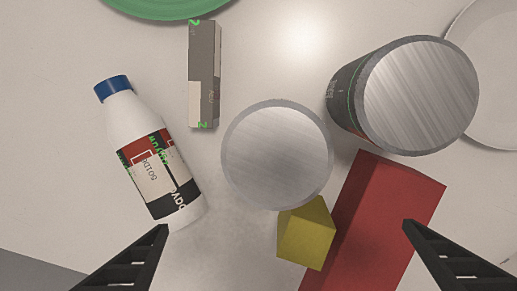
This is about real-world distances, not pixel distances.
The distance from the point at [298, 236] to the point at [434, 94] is 0.13 m.
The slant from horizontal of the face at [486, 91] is 0°.
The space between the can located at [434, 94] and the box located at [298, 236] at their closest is 0.07 m.
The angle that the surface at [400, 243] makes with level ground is 0°.
